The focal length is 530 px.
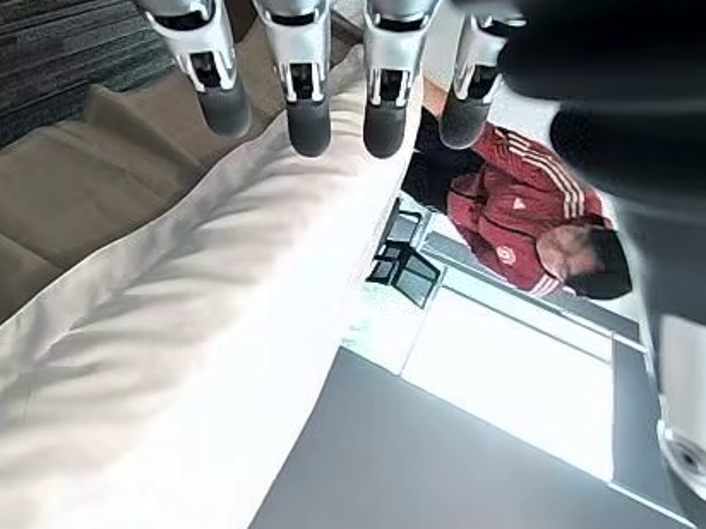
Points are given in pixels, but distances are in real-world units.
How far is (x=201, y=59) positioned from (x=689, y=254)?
0.360 ft

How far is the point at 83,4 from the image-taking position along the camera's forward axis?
34.66 inches

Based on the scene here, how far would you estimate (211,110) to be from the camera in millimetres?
155

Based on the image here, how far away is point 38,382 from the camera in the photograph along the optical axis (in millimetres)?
402

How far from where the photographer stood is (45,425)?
1.284 ft

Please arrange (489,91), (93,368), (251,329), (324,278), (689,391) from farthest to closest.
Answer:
(324,278)
(251,329)
(93,368)
(489,91)
(689,391)

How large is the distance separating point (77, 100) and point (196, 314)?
0.655m

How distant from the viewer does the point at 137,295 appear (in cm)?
47.3

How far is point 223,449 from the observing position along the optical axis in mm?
610

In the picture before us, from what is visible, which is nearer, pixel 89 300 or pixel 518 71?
pixel 518 71

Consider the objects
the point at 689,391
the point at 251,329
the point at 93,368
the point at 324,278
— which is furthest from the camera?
the point at 324,278

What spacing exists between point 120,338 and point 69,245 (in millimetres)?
127

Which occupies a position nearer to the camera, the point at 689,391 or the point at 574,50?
the point at 574,50

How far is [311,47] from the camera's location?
13.8cm

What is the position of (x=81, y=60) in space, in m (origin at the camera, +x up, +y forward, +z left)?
(0.340, 0.927, 0.451)

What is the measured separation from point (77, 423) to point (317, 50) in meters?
0.372

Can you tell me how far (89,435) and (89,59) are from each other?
75.1 cm

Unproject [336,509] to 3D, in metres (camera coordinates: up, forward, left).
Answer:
(-0.949, 2.087, 0.060)

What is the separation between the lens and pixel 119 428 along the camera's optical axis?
1.418ft

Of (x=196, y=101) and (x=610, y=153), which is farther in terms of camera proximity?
(x=196, y=101)

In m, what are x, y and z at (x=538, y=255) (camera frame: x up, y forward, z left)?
(0.019, 1.202, -0.425)

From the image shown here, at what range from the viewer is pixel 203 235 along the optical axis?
546 millimetres
